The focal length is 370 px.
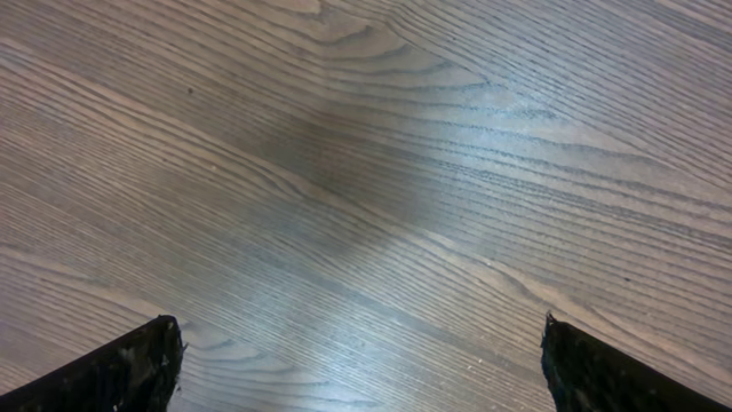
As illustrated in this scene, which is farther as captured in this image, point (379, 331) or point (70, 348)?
point (70, 348)

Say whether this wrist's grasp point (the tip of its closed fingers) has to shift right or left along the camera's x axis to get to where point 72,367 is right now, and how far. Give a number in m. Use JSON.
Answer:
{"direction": "left", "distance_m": 0.051}

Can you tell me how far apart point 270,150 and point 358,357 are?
191 mm

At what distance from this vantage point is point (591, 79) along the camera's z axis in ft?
0.862

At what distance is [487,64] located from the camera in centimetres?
26.5

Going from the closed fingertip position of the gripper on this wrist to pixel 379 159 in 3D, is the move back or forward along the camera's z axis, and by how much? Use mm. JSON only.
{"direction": "forward", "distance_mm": 190}

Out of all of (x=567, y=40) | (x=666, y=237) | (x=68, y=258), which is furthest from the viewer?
(x=68, y=258)

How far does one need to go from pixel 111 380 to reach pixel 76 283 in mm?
335

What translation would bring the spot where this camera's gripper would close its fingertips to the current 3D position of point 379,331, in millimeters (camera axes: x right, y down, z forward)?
(11, 72, 221)

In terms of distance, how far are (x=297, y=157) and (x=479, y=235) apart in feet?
0.508

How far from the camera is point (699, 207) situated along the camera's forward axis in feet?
0.907

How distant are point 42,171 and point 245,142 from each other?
0.583ft

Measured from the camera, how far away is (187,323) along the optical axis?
12.92 inches

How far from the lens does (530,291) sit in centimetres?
30.0

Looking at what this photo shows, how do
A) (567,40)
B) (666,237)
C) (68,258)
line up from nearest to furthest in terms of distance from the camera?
(567,40), (666,237), (68,258)

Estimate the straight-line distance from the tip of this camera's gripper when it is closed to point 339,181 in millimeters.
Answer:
204

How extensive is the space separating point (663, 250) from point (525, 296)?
0.361 feet

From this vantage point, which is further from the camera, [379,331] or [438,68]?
[379,331]

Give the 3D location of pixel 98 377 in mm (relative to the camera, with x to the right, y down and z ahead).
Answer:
(-49, 31, 67)

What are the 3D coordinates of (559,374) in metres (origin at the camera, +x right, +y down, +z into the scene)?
(0.046, 0.040, 0.088)

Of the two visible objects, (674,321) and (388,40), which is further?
(674,321)

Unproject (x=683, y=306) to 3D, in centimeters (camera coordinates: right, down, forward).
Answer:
(25.3, 7.9, 29.4)

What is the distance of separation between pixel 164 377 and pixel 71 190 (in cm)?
30.4

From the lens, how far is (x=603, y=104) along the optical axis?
0.872 feet

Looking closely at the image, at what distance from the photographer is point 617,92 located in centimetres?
26.3

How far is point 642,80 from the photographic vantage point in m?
0.261

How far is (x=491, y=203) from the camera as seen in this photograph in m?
0.287
